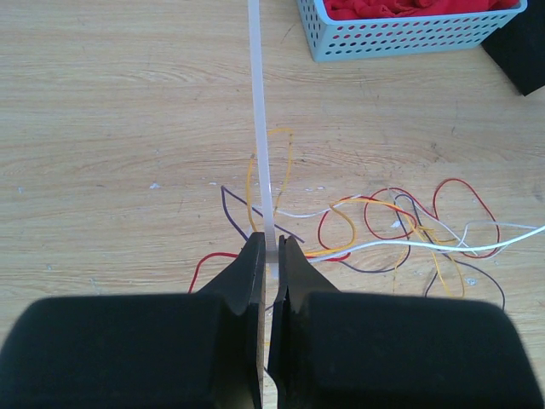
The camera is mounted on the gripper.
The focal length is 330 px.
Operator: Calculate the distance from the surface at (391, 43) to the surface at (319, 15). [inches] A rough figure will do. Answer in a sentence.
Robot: The 3D distance between the surface at (391, 43) and the surface at (319, 15) comes to 5 in.
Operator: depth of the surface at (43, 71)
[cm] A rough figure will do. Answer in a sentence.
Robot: The surface at (43, 71) has a depth from the camera of 40 cm.
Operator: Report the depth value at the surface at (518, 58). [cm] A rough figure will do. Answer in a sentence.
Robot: Measured from the camera, the surface at (518, 58) is 49 cm away.
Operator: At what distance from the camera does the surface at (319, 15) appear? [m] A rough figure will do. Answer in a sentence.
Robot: The camera sees the surface at (319, 15) at a depth of 0.39 m.
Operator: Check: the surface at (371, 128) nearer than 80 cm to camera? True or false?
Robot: true
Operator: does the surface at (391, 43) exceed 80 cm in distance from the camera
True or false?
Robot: false
